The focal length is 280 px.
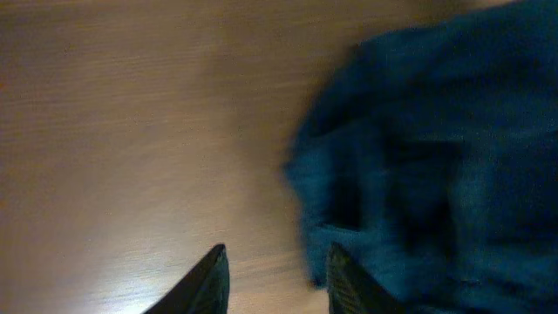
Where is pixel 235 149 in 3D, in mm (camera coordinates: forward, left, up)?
(255, 40, 7)

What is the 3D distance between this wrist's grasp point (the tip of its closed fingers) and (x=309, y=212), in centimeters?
16.9

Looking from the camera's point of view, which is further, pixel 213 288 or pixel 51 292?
pixel 51 292

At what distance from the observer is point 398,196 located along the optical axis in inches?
10.29

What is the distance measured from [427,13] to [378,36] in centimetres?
5.0

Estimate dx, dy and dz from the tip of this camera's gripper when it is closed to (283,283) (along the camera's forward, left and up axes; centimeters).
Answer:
(18.4, -0.4, -9.0)

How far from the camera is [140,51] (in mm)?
235

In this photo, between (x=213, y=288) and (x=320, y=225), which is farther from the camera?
(x=320, y=225)

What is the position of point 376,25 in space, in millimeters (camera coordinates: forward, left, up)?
(245, -83, 115)

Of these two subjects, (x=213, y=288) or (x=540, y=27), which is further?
(x=540, y=27)

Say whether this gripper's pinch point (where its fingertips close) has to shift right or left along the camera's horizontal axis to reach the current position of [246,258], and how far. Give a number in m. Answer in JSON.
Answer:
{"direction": "left", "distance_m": 0.032}

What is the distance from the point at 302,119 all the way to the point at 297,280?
15.8cm

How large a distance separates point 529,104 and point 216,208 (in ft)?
0.96

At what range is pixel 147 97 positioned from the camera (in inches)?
9.53

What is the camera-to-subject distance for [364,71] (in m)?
0.24

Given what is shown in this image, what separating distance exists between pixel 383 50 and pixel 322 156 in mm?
104

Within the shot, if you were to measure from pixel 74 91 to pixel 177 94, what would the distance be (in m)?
0.09

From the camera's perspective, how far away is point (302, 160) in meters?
0.25

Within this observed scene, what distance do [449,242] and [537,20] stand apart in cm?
20.3

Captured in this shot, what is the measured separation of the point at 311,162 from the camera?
0.834 ft

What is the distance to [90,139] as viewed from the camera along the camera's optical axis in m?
0.24

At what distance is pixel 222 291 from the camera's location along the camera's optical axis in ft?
0.29

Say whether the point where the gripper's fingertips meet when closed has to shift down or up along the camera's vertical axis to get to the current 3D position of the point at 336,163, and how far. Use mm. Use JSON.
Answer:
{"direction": "up", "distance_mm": 28}

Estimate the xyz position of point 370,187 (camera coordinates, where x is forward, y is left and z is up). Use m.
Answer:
(0.256, -0.082, -0.027)

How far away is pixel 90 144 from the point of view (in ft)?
0.81
